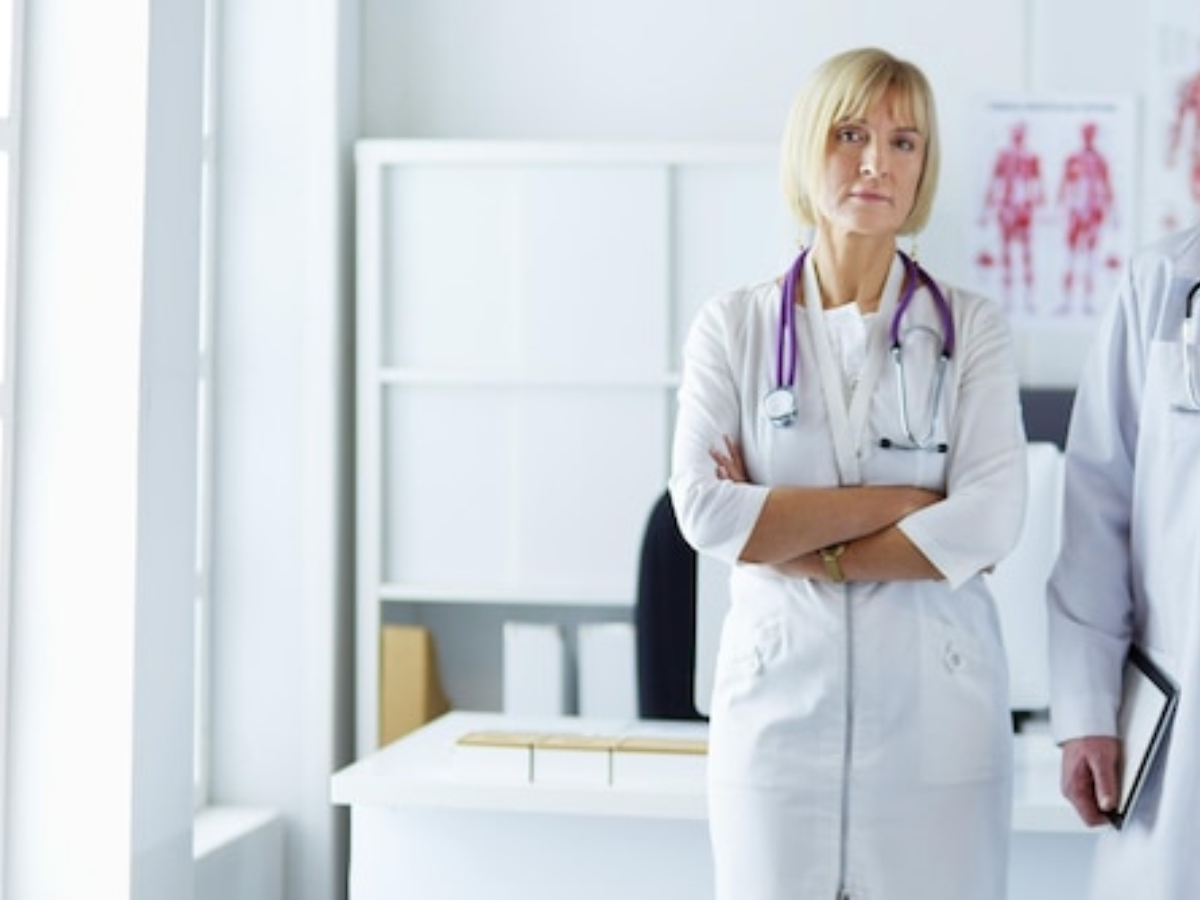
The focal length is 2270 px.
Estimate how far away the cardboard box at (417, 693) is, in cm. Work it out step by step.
Endpoints: (390, 624), (389, 745)
True size ≈ 25.7 cm
Size in pixels = √((390 - 389)² + (745 - 624)²) = 121 px
Depth = focal length · true size / size in pixels = 2270 · 25.7 / 121 = 482.1 cm
